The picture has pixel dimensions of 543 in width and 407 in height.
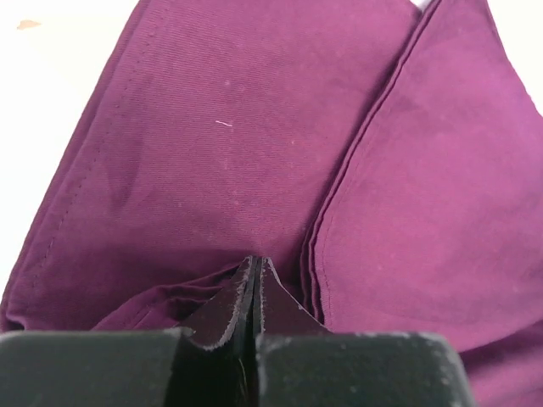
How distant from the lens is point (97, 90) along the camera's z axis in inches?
4.44

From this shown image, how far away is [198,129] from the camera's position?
0.422 ft

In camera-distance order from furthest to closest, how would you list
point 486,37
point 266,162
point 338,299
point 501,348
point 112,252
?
point 501,348, point 486,37, point 338,299, point 266,162, point 112,252

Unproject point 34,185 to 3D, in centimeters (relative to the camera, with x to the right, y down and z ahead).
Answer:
(-8.1, -0.7, 11.0)

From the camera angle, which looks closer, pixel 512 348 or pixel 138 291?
pixel 138 291

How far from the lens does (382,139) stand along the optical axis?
0.559 ft

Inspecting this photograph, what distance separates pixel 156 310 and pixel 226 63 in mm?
100

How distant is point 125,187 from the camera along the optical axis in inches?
4.76

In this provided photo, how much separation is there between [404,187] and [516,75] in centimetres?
11.3

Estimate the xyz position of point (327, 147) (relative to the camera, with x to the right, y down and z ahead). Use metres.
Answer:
(0.024, -0.027, 0.156)

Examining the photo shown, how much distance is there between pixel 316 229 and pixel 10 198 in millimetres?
118

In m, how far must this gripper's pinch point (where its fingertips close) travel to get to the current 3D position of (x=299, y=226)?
0.024

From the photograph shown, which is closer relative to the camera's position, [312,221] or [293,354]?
[293,354]

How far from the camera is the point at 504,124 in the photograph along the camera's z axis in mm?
205

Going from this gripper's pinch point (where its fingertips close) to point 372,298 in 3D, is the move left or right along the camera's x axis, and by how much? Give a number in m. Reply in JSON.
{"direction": "right", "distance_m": 0.060}

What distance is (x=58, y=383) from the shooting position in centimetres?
3.0

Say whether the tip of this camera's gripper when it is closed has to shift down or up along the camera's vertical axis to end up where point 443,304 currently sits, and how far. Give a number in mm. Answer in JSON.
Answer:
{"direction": "down", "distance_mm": 36}

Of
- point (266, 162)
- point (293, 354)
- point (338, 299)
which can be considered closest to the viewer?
point (293, 354)

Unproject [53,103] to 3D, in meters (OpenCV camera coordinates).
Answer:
(-0.074, -0.034, 0.108)

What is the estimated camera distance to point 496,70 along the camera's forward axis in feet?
0.646

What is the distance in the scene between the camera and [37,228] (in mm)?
111

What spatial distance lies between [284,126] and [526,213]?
0.616 feet

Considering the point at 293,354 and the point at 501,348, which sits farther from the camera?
the point at 501,348

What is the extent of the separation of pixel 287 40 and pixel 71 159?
3.81 inches

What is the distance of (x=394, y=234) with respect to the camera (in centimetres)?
17.8

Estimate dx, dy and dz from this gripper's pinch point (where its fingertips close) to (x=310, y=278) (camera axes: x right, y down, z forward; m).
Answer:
(0.024, 0.010, 0.009)

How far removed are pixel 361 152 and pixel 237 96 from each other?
6.7cm
